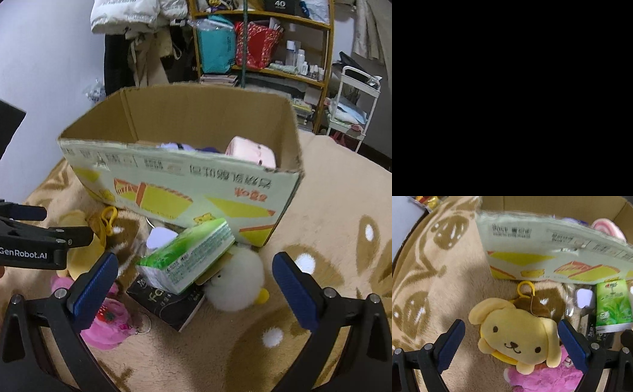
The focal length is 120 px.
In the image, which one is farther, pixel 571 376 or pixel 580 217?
pixel 580 217

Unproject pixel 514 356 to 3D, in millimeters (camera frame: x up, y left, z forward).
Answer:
(-66, -2, 118)

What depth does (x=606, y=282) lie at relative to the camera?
147 millimetres

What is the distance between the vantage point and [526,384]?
11.4 centimetres

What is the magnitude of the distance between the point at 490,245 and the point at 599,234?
0.08 m

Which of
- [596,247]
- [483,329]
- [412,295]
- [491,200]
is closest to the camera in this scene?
[596,247]

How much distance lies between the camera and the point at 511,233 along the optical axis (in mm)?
74

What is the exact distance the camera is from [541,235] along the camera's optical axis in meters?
0.07

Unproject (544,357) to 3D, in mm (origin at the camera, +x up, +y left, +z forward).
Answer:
(-65, -33, 112)

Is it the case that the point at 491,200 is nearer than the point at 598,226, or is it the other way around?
the point at 491,200

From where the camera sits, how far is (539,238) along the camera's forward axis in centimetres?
7.8

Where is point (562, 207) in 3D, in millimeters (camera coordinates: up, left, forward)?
(157, -94, 173)

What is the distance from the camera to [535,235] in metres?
0.07

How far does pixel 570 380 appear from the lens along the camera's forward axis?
10.5cm

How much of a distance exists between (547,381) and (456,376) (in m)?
0.13

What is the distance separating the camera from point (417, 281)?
0.18m

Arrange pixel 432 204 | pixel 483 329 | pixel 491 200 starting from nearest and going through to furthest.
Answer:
pixel 491 200 < pixel 483 329 < pixel 432 204

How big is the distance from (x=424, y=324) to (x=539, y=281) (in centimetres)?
19.2

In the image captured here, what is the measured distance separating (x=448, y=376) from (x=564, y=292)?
0.22 meters

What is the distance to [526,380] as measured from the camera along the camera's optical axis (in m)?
0.11

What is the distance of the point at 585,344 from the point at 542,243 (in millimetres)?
81

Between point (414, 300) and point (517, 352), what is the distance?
20.0 cm

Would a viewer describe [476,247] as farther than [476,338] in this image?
Yes
